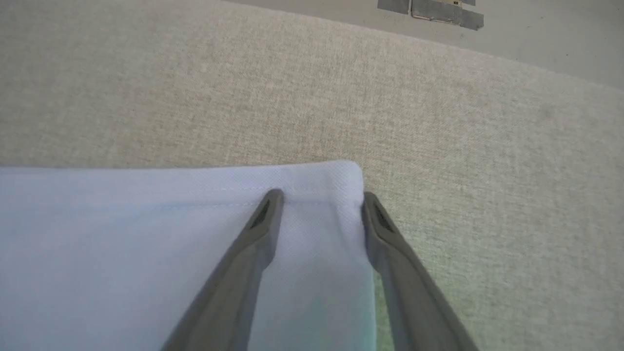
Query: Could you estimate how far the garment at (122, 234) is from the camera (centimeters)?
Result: 9.8 cm
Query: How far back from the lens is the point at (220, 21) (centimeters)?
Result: 13.4 cm
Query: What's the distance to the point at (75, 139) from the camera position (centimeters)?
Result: 11.0 cm
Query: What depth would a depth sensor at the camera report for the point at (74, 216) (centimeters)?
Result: 9.7 cm
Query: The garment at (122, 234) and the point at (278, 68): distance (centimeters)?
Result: 10.4 cm
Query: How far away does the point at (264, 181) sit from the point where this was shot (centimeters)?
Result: 10.7 cm
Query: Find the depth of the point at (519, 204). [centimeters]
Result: 11.4 cm
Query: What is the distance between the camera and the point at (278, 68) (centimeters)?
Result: 12.6 cm
